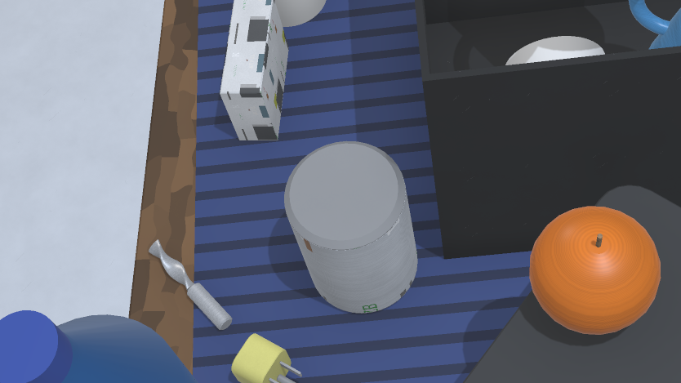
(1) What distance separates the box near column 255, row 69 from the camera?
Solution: 766 millimetres from the camera.
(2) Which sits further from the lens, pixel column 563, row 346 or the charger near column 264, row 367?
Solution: The charger near column 264, row 367 is farther.
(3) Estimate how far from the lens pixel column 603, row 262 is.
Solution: That's 525 millimetres.
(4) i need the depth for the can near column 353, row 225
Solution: It's roughly 649 millimetres from the lens.
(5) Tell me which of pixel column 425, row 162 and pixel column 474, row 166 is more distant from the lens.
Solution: Pixel column 425, row 162 is the more distant one.
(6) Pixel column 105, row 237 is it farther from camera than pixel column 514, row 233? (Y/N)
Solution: Y
